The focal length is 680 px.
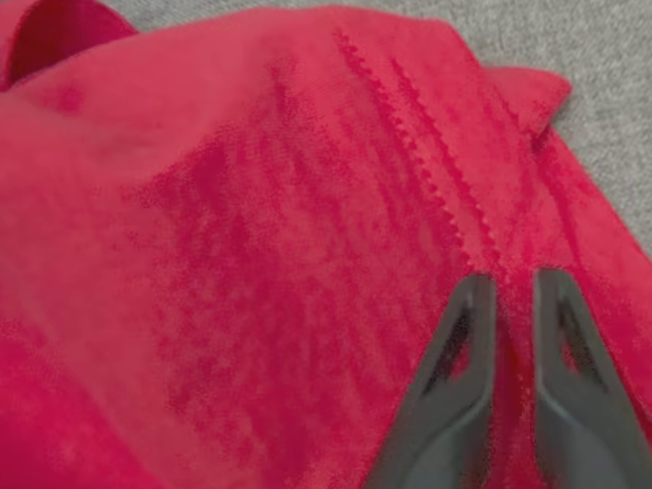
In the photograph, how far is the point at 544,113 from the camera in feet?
0.345

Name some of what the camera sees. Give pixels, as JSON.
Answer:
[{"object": "red fabric", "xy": [36, 299]}]

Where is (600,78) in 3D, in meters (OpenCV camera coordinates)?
(0.045, -0.028, 0.106)

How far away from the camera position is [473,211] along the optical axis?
101mm

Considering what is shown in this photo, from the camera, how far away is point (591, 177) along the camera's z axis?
0.338 feet

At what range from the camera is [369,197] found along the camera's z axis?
0.105m

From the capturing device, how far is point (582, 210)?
100 mm

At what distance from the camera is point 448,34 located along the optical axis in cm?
10.7

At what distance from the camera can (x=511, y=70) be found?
0.110 meters

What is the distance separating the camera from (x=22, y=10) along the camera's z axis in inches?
5.50

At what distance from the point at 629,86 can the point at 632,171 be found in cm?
1.5

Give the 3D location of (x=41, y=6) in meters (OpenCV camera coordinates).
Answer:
(-0.051, -0.045, 0.141)
